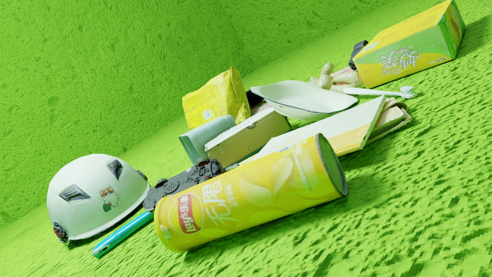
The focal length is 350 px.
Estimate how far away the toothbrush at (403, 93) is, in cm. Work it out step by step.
Edges: (343, 92), (416, 92)
Physical span parallel to the image plane ≈ 12.2 cm
Span in pixels = 416 - 343 = 73 px
Distance = focal length · physical span / span in pixels = 350 · 12.2 / 73 = 58.5 cm
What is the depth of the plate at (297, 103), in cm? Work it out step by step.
Edges: (250, 88), (342, 110)
Physical span parallel to the image plane ≈ 17.3 cm
Span in pixels = √((342 - 250)² + (110 - 88)²) = 95 px
Distance = focal length · physical span / span in pixels = 350 · 17.3 / 95 = 63.7 cm
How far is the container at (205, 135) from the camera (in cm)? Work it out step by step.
Edges: (185, 151), (236, 123)
Physical span parallel to the image plane ≈ 12.7 cm
Span in pixels = √((236 - 185)² + (151 - 123)²) = 58 px
Distance = focal length · physical span / span in pixels = 350 · 12.7 / 58 = 76.6 cm
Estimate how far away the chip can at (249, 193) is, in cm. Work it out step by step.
Edges: (154, 226), (338, 162)
Physical span parallel to the image plane ≈ 21.8 cm
Span in pixels = √((338 - 154)² + (226 - 162)²) = 195 px
Distance = focal length · physical span / span in pixels = 350 · 21.8 / 195 = 39.1 cm
